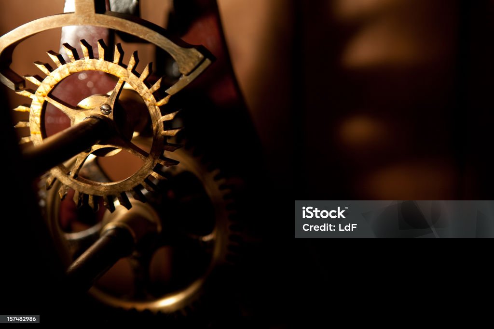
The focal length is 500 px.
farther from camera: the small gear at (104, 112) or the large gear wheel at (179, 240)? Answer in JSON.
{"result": "large gear wheel"}

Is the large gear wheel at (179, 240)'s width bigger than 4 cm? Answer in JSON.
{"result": true}

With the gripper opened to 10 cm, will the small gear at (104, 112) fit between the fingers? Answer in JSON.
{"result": true}

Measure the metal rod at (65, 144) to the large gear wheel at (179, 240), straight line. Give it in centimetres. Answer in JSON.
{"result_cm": 5}

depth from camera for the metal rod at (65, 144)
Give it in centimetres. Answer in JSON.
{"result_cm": 10}

